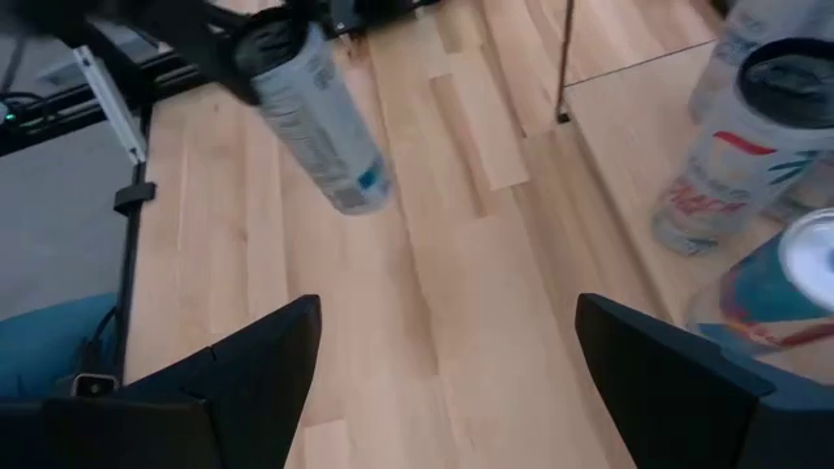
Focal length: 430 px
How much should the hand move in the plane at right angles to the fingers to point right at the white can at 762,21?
Jog 0.217 metres right and 0.091 metres up.
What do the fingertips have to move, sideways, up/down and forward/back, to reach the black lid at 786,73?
Move 0.168 metres right, 0.058 metres up and 0.121 metres forward.
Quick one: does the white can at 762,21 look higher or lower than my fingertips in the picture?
In the picture, the white can at 762,21 appears higher than the fingertips.
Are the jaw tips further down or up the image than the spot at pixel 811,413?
The jaw tips are further up in the image.
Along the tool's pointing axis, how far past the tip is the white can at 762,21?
0.211 metres or so.
